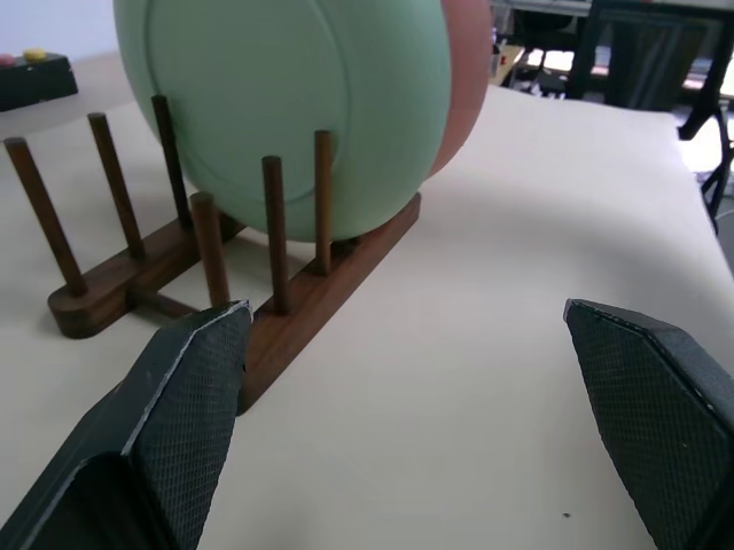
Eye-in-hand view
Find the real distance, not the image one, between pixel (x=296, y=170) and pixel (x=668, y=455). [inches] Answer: 8.0
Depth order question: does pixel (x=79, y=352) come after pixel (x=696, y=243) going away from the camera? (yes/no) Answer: No
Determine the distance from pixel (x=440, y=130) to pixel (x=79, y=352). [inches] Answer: 8.2
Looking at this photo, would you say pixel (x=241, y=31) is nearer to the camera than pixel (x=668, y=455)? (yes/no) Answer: No
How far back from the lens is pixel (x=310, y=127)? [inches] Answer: 8.6
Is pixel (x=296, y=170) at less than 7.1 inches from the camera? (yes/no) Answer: No
